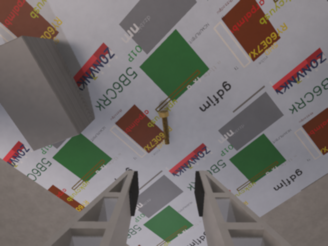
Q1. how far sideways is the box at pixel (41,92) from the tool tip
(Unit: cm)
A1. 11 centimeters left, roughly.

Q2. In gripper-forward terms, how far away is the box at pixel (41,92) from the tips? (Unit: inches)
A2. About 3 inches along the axis.

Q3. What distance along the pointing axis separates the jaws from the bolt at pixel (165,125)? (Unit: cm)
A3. About 11 centimeters along the axis.

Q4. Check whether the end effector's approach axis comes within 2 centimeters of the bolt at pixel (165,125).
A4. yes

